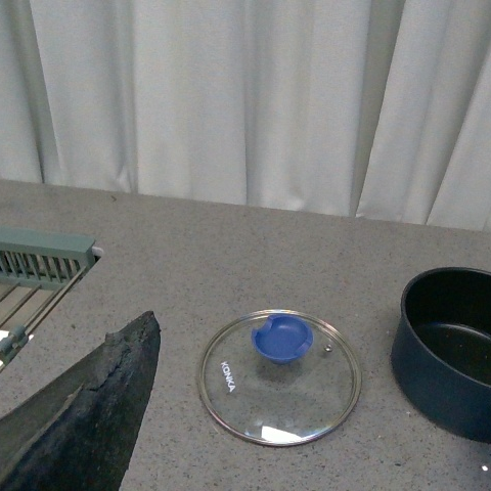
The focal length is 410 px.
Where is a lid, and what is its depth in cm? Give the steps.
Position in the image: (272, 399)
Endpoints: (198, 377), (360, 377)
Apparent span = 360 - 198 = 162 px
True span ≈ 16.7 cm
Depth = focal length * true span / apparent span = 410 * 16.7 / 162 = 42.3 cm
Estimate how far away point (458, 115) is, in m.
0.620
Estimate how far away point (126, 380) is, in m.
0.081
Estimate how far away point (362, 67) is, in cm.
58.7
